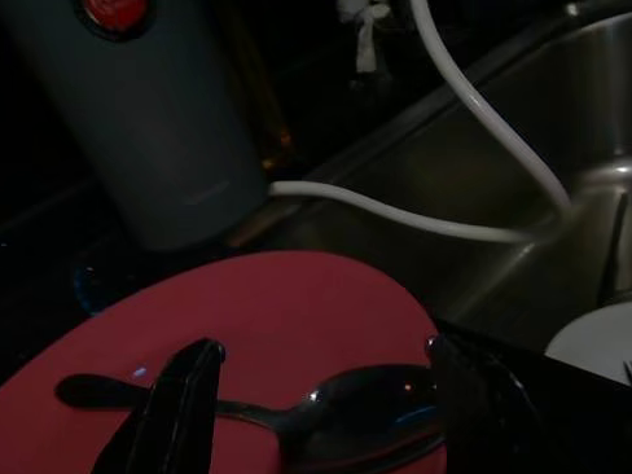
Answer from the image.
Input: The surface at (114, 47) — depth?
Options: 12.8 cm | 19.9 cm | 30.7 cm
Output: 30.7 cm
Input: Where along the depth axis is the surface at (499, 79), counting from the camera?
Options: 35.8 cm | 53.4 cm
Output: 53.4 cm
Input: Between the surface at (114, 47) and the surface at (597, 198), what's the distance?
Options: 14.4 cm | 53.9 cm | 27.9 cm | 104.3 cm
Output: 53.9 cm
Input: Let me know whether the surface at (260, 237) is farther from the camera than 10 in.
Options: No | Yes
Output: Yes
